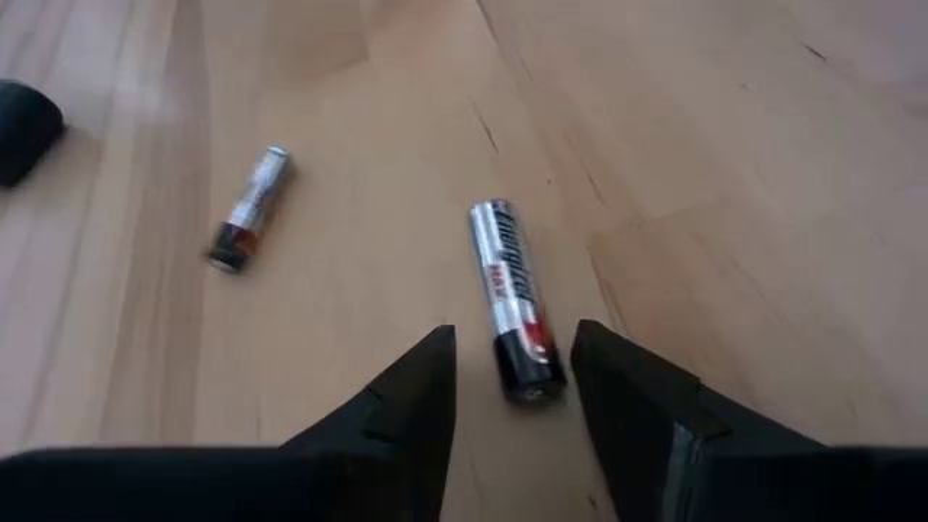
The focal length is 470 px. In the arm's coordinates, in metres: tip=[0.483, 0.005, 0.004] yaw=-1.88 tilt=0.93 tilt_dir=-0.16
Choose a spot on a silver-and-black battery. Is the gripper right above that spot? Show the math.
Silver-and-black battery: pixel (511, 296)
Spot straight below the gripper: (510, 347)
Error right in the picture ≈ 0.002 m
Error up in the picture ≈ 0.007 m
Picture right, in the arm's axes = (cos(yaw), sin(yaw)) = (cos(-1.88), sin(-1.88)) = (-0.304, -0.953)
Picture up, in the arm's axes = (-sin(yaw), cos(yaw)) = (0.953, -0.304)
Move = error right · picture right + error up · picture up = 0.002 · (-0.304, -0.953) + 0.007 · (0.953, -0.304) = (0.006, -0.004) m
New position = tip + move = (0.483, 0.005) + (0.006, -0.004) = (0.489, 0.001) m
Distance to move = √(0.006² + (-0.004)²) = 0.007 m
Lined up (within 0.02 m)? 0.007 < 0.02, so yes
